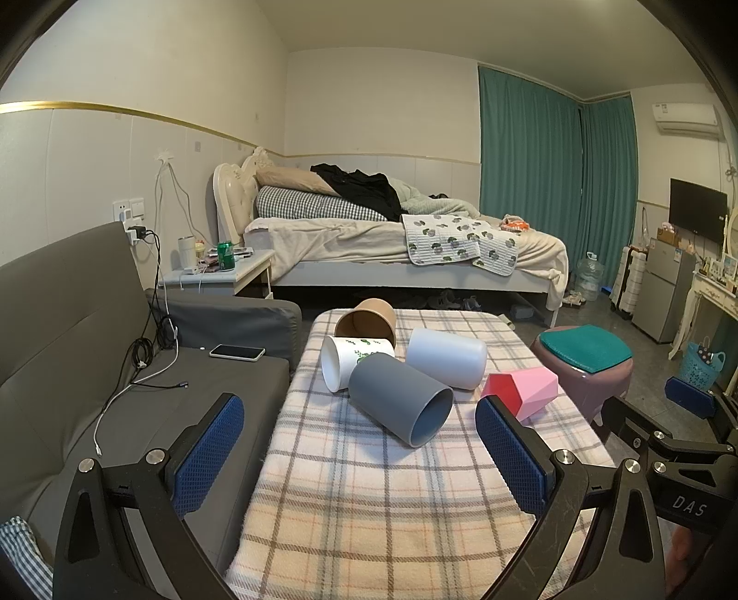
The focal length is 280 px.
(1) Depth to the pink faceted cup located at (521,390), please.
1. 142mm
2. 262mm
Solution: 2
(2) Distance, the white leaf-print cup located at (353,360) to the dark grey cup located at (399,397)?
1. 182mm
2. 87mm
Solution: 2
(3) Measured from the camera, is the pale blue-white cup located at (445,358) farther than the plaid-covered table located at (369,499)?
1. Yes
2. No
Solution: 1
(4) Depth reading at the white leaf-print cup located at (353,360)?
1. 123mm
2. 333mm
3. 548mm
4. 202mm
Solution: 2
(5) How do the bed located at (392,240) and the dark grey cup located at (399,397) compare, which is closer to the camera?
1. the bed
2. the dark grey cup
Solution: 2
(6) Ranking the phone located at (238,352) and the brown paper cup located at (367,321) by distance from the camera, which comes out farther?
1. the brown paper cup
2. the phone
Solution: 2
